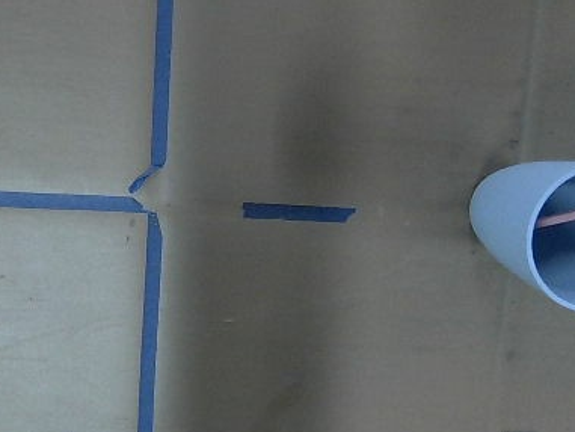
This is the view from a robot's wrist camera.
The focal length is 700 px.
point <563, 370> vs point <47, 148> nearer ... Point <47, 148>.
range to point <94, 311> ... 45.1 cm.
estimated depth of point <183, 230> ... 45.0 cm.
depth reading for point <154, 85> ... 43.2 cm.
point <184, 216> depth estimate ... 44.9 cm.
